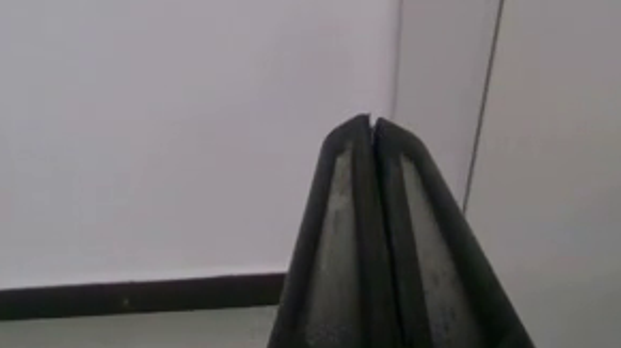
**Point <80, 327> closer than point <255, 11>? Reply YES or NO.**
NO

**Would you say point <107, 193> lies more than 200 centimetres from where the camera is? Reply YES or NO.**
NO

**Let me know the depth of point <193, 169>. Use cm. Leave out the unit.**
98.7

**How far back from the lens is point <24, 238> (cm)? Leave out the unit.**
105.8

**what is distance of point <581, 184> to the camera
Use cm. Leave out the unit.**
62.0

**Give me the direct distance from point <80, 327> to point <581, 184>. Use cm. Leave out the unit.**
86.1

